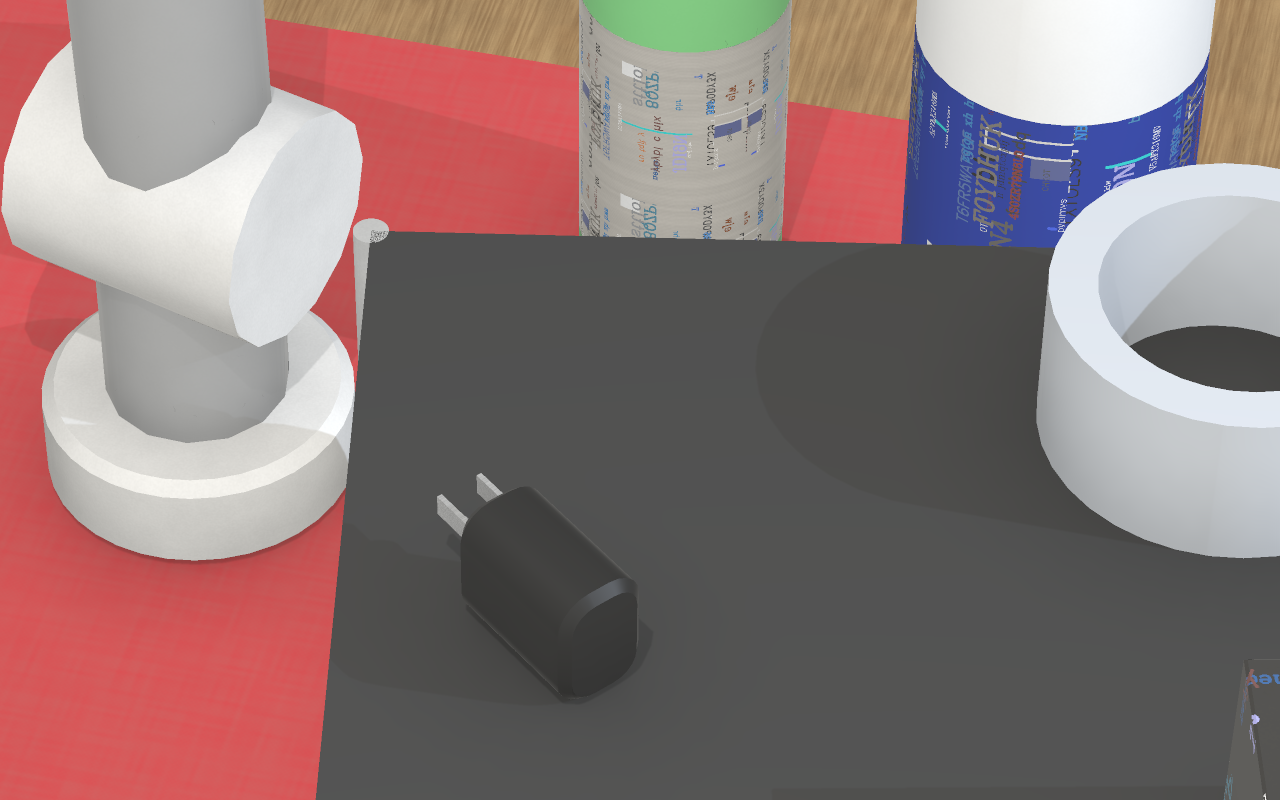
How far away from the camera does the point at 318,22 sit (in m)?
2.865

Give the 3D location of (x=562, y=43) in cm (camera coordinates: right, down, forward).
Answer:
(-4.5, -20.9, 285.4)

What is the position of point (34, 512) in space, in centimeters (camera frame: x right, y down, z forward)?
(-18.9, 3.5, 152.0)

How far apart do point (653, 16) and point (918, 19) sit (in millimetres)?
95

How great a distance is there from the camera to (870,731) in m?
1.233

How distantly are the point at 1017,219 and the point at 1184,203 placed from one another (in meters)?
0.146

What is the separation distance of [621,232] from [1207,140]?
50.33 inches

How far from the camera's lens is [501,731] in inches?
48.48

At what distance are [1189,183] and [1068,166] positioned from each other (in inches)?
4.83

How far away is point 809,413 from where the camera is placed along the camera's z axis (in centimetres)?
131.5

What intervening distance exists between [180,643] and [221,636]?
0.042ft

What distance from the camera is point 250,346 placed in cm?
147.6

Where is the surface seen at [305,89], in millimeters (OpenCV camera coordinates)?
(-115, -106, 1667)

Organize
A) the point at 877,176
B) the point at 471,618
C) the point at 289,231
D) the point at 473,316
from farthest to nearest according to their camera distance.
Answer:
the point at 877,176, the point at 289,231, the point at 473,316, the point at 471,618

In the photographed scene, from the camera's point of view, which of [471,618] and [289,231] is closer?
[471,618]

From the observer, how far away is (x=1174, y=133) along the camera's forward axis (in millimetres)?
1441

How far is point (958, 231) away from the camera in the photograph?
4.808 feet

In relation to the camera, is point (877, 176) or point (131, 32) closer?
point (131, 32)

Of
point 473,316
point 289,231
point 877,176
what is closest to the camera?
point 473,316

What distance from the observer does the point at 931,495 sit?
1293 millimetres

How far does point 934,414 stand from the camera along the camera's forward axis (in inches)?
51.79

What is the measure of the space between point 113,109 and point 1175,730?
1.225 ft
